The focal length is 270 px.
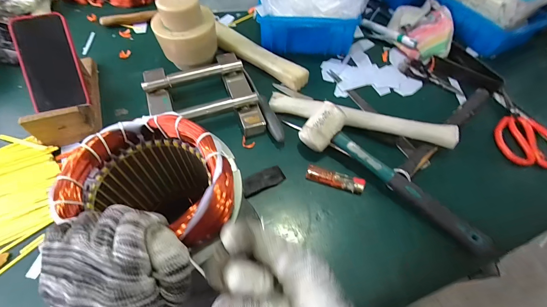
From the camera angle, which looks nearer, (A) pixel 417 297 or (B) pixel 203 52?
(A) pixel 417 297

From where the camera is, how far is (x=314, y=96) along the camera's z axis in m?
0.515

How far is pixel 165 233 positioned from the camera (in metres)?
0.174

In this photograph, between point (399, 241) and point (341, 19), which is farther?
point (341, 19)

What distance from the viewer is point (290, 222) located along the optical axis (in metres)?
0.372

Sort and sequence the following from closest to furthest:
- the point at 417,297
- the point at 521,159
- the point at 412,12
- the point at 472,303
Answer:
the point at 417,297, the point at 521,159, the point at 412,12, the point at 472,303

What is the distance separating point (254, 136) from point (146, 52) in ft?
1.075

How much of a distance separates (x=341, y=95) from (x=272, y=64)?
0.474 feet

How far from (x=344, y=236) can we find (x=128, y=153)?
28.6cm

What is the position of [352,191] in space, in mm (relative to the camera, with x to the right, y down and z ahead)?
(116, 57, 395)

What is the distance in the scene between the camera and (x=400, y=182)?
1.216 ft

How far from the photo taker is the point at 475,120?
0.470 meters

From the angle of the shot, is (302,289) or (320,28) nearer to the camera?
(302,289)

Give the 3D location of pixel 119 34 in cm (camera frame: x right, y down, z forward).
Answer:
(-34.7, -27.0, 60.7)

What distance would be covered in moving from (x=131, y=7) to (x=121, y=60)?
0.240 m

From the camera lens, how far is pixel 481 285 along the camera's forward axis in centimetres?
95.4

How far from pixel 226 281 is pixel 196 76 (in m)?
0.391

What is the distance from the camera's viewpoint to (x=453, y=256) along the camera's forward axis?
34.7 cm

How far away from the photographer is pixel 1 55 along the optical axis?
54.5 centimetres

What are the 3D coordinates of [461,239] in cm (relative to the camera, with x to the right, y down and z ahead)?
(24.3, 11.1, 34.6)

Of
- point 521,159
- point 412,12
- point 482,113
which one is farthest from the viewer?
point 412,12

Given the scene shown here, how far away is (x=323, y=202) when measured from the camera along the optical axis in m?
0.393

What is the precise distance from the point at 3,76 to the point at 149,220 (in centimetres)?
64.6
